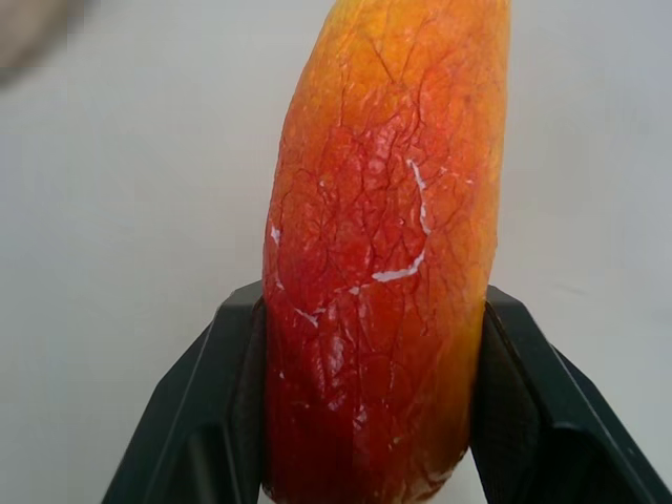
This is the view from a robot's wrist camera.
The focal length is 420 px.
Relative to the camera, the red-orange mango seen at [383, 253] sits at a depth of 2.5 in.
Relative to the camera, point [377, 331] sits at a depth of 2.4 in.
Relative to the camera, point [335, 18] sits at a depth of 2.9 in.
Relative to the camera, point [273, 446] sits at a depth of 2.7 in.
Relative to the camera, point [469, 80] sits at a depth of 2.7 in.
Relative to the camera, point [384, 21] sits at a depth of 2.7 in.
